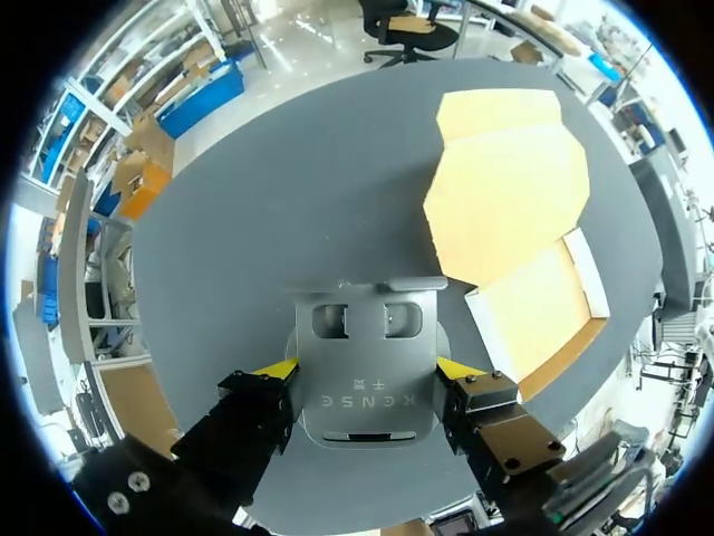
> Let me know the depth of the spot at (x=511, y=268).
0.219 metres
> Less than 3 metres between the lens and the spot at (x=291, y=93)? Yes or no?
yes
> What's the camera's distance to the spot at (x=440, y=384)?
0.091 metres
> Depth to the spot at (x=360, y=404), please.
0.096 metres
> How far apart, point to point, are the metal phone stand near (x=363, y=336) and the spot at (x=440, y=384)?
0.040 metres
